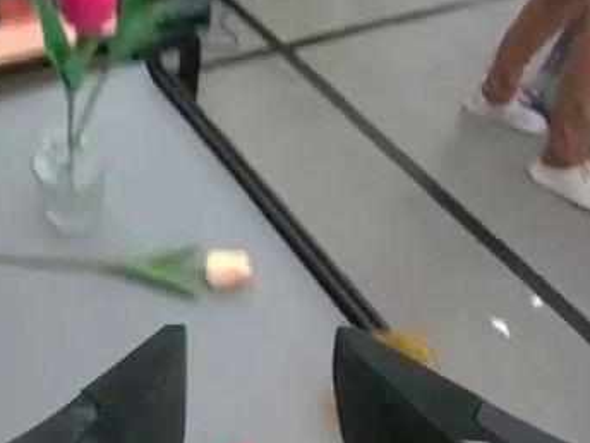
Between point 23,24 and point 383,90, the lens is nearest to point 23,24.
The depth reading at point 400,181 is 2.05 meters.
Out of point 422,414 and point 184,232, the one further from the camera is point 184,232.
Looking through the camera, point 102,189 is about 0.54 meters away.
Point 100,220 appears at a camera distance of 0.56 meters.
